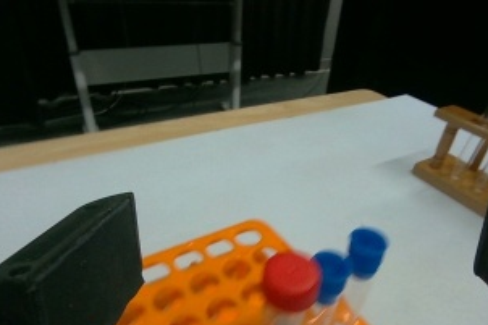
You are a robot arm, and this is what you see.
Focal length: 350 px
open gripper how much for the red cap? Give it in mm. 19
